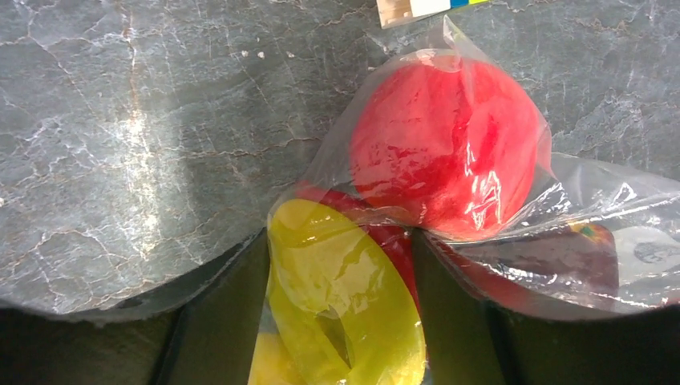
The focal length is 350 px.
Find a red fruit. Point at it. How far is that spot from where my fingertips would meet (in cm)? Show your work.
Where the fingertips would meet: pixel (340, 237), depth ≈ 14.9 cm
Red fruit: pixel (449, 130), depth ≈ 13.2 cm
Ahead = object depth − fingertip depth = 13.2 − 14.9 = -1.7 cm
Right of the fingertips ≈ 4.2 cm
Down from the fingertips ≈ -4.3 cm
Total distance = √(ahead² + right² + down²) = √((-1.7)² + 4.2² + (-4.3)²) = 6.2 cm
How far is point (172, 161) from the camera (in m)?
0.156
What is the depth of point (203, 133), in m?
0.158
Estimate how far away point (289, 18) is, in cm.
15.8
